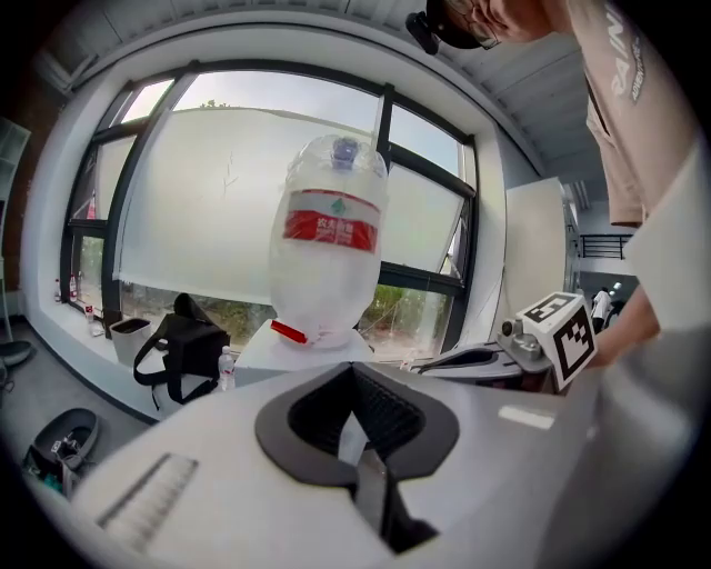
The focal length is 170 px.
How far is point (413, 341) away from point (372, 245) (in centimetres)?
125.9

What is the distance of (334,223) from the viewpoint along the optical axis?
0.288 metres

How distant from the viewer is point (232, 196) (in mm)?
767

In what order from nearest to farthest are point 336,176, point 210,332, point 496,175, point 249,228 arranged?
1. point 336,176
2. point 210,332
3. point 249,228
4. point 496,175

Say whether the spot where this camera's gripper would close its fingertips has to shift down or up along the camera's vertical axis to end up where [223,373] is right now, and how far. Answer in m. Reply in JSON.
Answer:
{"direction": "down", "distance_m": 0.353}

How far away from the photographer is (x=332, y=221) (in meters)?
0.287

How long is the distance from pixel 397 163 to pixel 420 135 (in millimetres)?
499

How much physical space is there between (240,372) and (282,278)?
193mm

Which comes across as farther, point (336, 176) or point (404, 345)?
point (404, 345)

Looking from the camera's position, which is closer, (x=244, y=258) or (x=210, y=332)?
(x=210, y=332)

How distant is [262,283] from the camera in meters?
0.876

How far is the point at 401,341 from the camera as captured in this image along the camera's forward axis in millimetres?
1304

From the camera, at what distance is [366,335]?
116.7 centimetres

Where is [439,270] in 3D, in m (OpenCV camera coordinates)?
(0.724, -0.105, 1.322)

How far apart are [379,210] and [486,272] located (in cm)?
120.0

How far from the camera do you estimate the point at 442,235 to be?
1.258 metres

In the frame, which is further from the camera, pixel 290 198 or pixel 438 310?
pixel 438 310

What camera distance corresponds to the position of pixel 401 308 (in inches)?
48.94

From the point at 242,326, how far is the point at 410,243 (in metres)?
1.238

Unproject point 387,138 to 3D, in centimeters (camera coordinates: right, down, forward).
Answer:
(22.1, -95.6, 89.1)

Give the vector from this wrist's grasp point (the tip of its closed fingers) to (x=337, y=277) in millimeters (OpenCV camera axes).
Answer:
(-38, -64, 195)

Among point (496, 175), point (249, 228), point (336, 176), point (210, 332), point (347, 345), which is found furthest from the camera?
point (496, 175)

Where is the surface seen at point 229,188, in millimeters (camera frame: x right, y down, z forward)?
(-712, -544, 755)

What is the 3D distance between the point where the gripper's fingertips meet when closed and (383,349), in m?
1.247

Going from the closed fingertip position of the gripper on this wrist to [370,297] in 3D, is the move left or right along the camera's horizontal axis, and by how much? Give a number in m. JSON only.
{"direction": "right", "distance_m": 0.032}

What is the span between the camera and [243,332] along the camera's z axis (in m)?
0.882

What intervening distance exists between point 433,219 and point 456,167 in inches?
26.11
